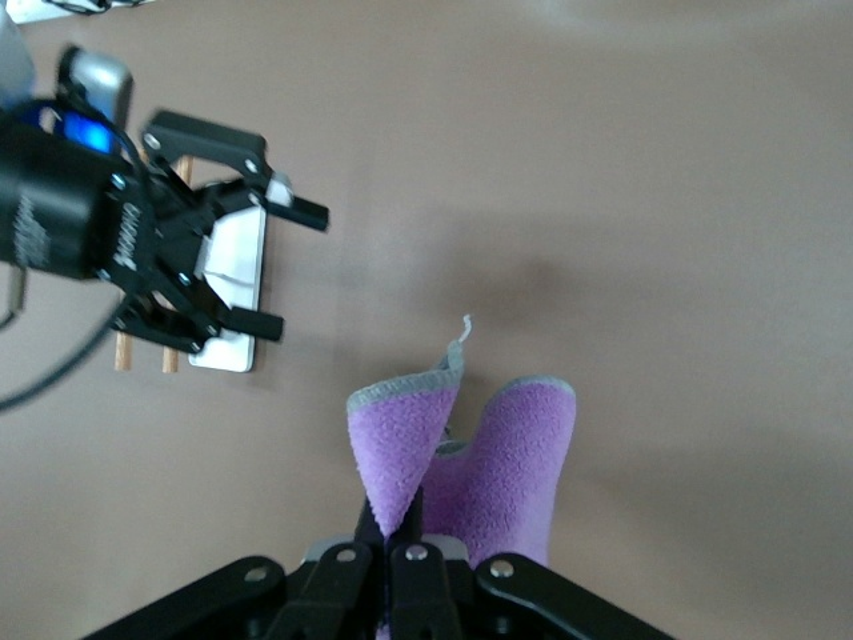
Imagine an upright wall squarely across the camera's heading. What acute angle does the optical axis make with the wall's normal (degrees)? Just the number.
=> 64
